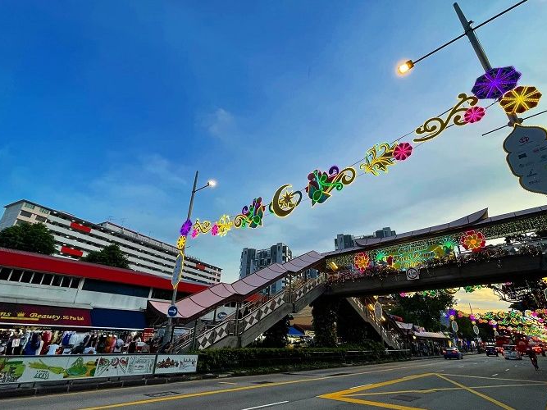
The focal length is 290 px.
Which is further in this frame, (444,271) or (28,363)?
(444,271)

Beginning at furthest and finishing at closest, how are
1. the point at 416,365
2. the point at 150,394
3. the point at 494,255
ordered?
1. the point at 416,365
2. the point at 494,255
3. the point at 150,394

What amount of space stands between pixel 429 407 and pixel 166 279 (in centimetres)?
3144

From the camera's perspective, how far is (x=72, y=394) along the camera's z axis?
29.3 ft

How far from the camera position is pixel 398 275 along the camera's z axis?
68.1 ft

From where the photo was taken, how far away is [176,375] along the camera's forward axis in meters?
12.5

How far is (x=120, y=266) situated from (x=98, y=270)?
40.1 meters

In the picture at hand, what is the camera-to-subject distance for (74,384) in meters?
9.68

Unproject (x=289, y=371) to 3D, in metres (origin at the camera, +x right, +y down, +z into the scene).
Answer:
(0.90, 9.22, 15.85)

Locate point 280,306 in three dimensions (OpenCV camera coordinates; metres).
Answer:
(0.50, 7.01, 19.90)

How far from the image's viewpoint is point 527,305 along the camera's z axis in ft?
102

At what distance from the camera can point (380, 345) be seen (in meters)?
27.1

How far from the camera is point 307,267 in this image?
24125 millimetres

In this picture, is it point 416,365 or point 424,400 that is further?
point 416,365

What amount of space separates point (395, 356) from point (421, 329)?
22.7 m

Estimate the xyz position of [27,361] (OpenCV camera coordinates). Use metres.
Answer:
(-7.40, 4.72, 9.02)

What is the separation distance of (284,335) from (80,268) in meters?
20.2

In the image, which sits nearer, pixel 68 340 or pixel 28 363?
pixel 28 363

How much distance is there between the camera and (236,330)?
16932 mm

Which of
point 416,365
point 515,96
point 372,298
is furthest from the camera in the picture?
point 372,298

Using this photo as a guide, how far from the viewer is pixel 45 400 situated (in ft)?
26.1

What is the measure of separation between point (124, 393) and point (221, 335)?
8163 mm

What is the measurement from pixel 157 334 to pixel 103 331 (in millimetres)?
5041
